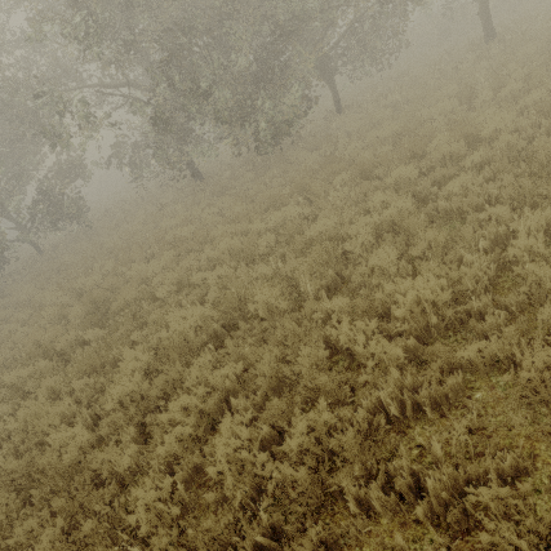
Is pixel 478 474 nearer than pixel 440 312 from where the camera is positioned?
Yes

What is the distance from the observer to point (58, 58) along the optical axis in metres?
18.6

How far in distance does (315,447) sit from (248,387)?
1.61 metres

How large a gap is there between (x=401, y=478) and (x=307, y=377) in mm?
1474

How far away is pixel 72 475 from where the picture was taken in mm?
5300

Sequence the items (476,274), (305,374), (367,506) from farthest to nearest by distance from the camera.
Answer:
(476,274) → (305,374) → (367,506)

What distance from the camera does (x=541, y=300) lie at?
4624mm

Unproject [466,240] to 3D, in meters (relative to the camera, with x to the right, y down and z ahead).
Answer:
(2.67, -0.49, 5.85)

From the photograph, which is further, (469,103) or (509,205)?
(469,103)

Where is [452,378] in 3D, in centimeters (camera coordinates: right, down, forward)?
(166, 97, 392)

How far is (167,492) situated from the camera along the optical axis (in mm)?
4182

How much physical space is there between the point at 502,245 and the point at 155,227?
45.1 feet

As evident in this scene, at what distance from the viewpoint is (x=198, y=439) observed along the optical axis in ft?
17.2

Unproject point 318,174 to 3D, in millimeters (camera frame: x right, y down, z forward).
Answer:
(1297, -3096, 12736)

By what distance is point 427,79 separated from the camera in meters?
15.5

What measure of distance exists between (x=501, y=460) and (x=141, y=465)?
393cm

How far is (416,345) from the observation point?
4.66 metres

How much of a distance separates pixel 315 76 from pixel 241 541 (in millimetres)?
15418

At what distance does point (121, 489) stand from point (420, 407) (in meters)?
3.71

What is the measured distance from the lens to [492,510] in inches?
111

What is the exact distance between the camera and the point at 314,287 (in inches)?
256

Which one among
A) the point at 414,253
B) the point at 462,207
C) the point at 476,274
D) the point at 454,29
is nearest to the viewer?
the point at 476,274

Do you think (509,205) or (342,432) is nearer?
(342,432)
